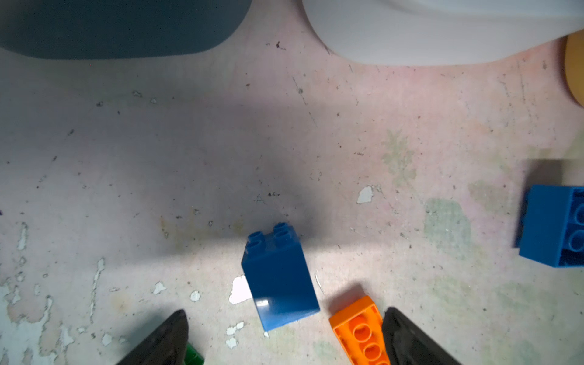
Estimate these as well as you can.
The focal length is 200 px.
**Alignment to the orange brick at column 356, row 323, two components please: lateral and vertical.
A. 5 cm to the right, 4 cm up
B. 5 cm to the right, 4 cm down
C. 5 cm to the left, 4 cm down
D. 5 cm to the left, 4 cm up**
B. 5 cm to the right, 4 cm down

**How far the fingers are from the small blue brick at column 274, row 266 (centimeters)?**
2 cm

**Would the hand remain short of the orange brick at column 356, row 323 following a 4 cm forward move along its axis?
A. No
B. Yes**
A. No

